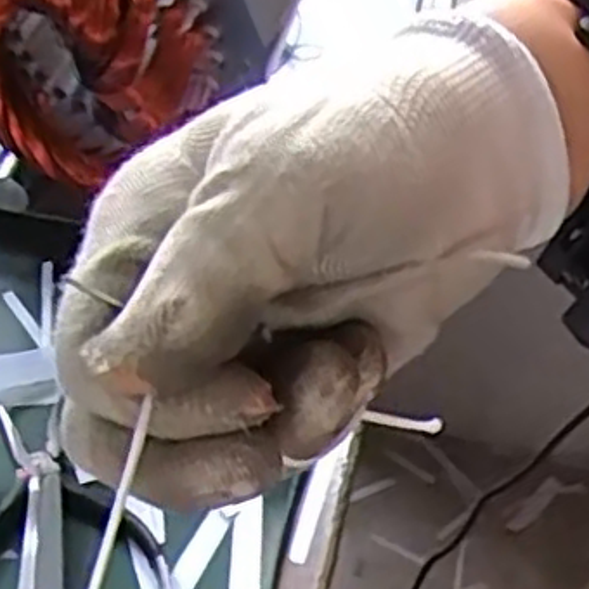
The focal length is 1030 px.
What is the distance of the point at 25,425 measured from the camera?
0.471m

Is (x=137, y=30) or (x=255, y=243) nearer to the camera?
(x=255, y=243)

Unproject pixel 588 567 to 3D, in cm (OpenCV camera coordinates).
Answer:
(38.1, 35.3, 133.8)

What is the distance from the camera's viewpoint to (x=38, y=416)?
476 mm

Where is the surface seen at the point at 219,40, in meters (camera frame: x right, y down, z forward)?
(-0.033, -0.113, 0.459)

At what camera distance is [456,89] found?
0.709 feet

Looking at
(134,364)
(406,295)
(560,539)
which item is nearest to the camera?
(134,364)

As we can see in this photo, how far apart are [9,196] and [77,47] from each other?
130 mm

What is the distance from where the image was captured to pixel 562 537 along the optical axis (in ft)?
4.410

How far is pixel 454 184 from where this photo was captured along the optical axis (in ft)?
0.692

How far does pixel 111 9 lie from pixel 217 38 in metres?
0.061

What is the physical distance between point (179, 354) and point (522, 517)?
1272 mm

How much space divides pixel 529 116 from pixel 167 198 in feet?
0.275

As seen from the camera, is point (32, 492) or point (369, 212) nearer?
point (369, 212)

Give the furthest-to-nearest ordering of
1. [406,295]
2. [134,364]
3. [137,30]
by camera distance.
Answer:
[137,30]
[406,295]
[134,364]

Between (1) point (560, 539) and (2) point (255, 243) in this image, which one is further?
(1) point (560, 539)

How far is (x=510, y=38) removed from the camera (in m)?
0.229

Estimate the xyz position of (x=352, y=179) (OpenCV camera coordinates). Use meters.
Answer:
(0.011, -0.021, 0.190)

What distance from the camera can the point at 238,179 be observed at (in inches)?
7.43

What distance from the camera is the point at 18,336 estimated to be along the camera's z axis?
1.685ft

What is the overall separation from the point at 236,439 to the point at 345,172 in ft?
0.177

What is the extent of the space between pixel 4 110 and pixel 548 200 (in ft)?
1.050

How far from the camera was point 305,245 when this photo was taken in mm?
191
